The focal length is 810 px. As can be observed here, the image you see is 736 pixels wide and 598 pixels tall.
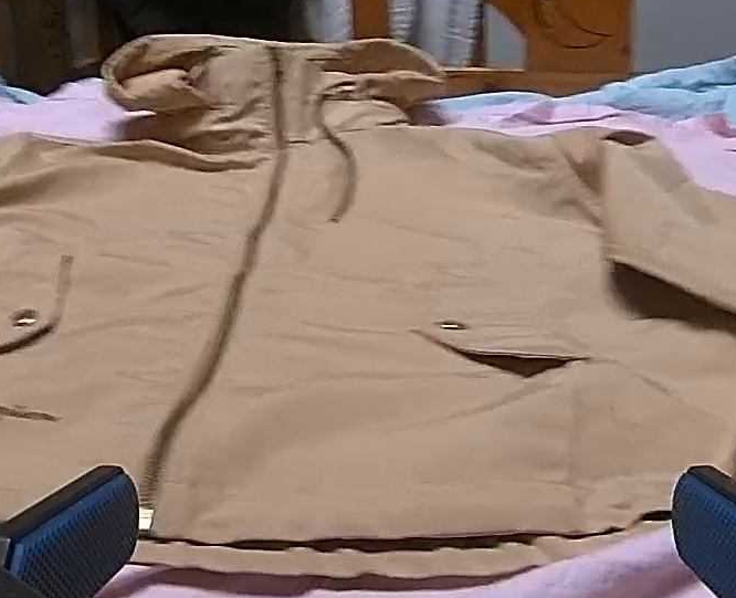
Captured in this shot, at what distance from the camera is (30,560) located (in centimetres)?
9.6

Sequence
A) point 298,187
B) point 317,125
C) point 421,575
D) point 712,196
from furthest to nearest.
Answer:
point 317,125, point 298,187, point 712,196, point 421,575

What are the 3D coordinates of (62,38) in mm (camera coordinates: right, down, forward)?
(-486, -407, 1202)

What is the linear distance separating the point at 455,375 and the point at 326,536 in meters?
0.12

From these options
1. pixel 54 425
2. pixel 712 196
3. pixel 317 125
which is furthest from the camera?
pixel 317 125

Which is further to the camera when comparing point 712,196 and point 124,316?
point 712,196

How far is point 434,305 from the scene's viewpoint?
45.8cm

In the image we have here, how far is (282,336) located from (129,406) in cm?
9.8

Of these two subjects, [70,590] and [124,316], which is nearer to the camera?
[70,590]

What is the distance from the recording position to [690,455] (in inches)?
12.23

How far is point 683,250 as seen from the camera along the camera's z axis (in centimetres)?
42.6

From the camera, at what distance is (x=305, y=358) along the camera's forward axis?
40.6cm

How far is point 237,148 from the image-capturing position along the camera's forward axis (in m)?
0.69

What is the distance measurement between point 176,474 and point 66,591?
0.20 m

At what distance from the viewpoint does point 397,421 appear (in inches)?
13.52

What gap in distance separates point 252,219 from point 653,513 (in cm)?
37.7

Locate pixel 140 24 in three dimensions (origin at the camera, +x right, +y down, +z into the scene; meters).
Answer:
(-0.345, -0.410, 1.172)

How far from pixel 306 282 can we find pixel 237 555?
23.5cm

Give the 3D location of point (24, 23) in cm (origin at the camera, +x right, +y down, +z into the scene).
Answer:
(-51.0, -40.1, 110.2)

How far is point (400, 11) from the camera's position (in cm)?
120.5

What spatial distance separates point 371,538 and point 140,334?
0.21 m

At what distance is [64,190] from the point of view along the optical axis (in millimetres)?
618

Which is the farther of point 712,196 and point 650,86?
point 650,86
